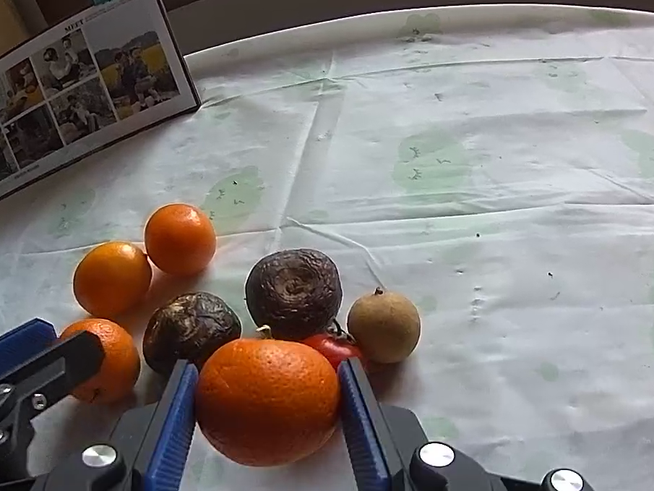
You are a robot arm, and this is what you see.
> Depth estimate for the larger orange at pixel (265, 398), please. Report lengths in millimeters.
101 mm
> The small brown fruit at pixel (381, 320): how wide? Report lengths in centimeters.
2.4 cm
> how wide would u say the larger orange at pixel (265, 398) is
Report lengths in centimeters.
3.6 cm
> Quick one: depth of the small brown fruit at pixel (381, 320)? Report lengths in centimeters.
14.8 cm
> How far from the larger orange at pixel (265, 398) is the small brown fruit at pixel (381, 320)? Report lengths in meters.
0.062 m
